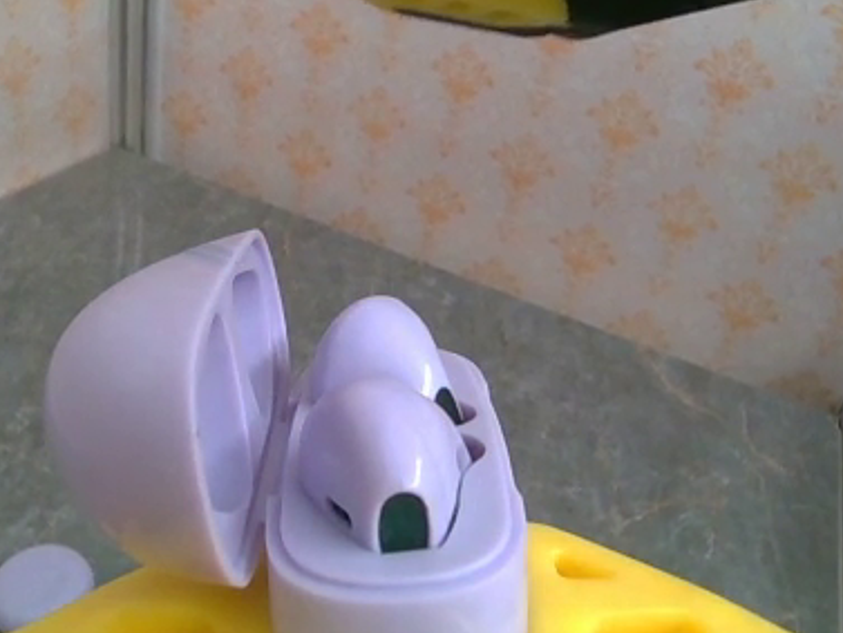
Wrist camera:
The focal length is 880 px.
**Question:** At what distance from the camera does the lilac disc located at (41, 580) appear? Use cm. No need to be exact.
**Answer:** roughly 43 cm

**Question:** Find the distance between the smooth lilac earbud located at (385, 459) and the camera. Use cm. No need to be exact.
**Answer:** roughly 6 cm

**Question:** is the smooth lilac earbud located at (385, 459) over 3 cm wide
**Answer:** no

